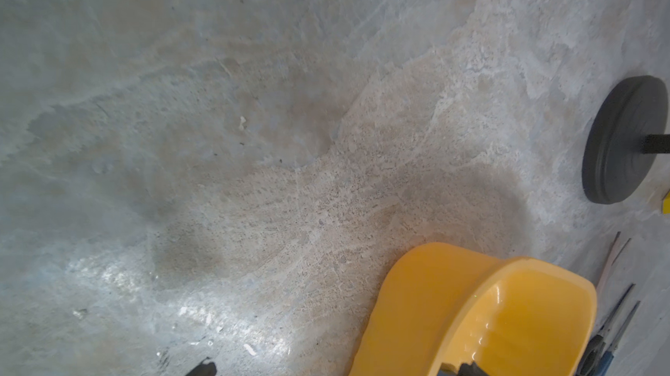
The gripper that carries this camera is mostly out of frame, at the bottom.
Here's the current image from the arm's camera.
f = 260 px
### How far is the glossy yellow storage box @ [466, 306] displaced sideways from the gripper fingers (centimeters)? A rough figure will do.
Roughly 6 centimeters to the right.

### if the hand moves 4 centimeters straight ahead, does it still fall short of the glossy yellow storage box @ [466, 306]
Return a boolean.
false

